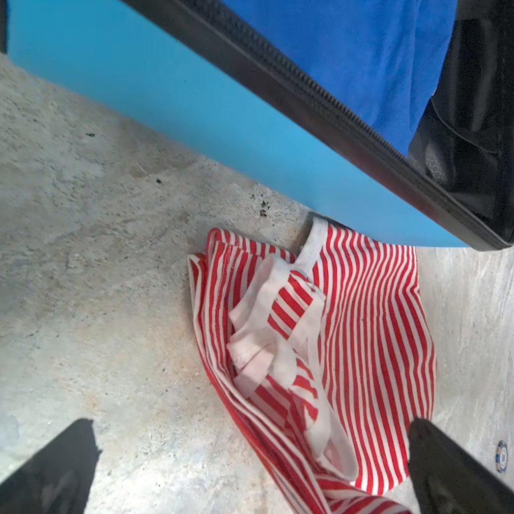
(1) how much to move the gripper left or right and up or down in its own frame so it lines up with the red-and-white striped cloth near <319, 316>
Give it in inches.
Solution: Right: 1.8in and down: 2.2in
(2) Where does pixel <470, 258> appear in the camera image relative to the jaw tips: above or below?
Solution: Above
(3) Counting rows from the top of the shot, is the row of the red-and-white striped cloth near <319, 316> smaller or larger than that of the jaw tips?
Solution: Smaller
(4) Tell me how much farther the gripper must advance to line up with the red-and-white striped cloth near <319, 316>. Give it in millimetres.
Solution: 117mm
